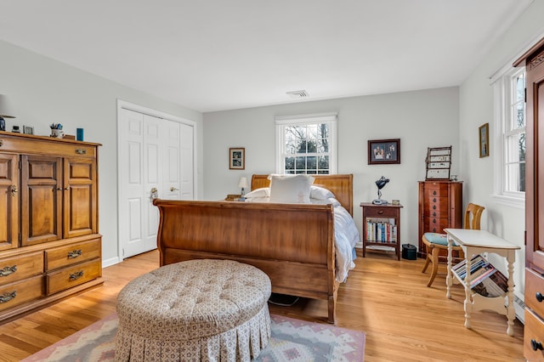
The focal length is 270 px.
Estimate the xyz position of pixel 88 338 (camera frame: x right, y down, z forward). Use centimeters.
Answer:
(-130, 111, 191)

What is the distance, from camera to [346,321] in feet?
7.04

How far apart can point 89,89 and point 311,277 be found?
3.38 meters

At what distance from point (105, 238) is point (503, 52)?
482 cm

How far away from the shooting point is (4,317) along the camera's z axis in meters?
2.12

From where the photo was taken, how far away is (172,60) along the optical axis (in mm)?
2971

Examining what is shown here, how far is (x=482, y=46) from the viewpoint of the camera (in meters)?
2.68

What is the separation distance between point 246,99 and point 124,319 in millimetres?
3655

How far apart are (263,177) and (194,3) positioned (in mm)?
3052

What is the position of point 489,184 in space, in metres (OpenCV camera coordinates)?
(2.26, 0.04, 2.81)

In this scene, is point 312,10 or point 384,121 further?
point 384,121

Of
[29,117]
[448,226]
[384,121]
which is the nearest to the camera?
[29,117]

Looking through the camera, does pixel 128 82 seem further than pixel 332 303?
Yes

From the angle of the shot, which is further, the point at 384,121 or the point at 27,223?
the point at 384,121

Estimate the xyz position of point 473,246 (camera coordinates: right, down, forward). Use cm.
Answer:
(155, 51, 208)

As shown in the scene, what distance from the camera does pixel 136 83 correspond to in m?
3.69

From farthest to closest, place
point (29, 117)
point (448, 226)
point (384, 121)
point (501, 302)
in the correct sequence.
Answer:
point (384, 121), point (448, 226), point (29, 117), point (501, 302)

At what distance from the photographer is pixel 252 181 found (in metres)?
4.83

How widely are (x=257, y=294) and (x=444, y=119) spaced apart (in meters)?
3.75

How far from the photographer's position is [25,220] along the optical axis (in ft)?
7.62

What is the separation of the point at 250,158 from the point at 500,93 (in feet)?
11.7

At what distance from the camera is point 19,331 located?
203cm

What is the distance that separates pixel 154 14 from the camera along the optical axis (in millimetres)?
2137
